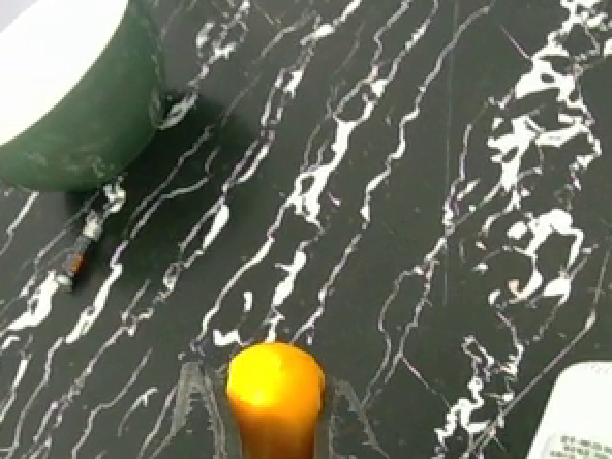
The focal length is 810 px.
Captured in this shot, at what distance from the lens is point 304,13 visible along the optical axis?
51.2 cm

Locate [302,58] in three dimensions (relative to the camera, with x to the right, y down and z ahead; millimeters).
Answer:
(-2, -98, 482)

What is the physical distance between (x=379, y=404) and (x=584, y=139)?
13.4 cm

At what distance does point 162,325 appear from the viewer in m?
0.401

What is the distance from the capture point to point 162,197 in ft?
1.551

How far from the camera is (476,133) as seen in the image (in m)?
0.364

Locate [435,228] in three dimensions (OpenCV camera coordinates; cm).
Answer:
(5.4, 0.0, 34.2)

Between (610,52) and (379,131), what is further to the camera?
(379,131)

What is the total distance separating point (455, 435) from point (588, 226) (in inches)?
3.65

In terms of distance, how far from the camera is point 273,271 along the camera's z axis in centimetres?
38.1

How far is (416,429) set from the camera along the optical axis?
0.287 metres

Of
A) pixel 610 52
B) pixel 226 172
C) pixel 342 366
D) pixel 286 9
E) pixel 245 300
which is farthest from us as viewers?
pixel 286 9

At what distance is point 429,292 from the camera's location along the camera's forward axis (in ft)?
1.059

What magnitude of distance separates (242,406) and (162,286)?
12.29 inches

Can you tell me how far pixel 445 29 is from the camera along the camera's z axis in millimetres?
423

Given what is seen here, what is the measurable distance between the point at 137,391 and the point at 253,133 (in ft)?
0.533

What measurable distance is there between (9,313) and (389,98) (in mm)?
263

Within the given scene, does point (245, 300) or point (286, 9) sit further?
point (286, 9)

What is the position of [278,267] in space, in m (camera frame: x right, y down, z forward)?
(-0.013, 0.018, 0.381)

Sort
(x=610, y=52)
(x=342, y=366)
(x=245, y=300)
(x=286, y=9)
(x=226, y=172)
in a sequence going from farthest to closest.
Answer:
(x=286, y=9) → (x=226, y=172) → (x=245, y=300) → (x=610, y=52) → (x=342, y=366)

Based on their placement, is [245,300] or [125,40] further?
[125,40]

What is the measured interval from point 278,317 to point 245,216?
0.077 metres

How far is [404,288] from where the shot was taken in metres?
0.331
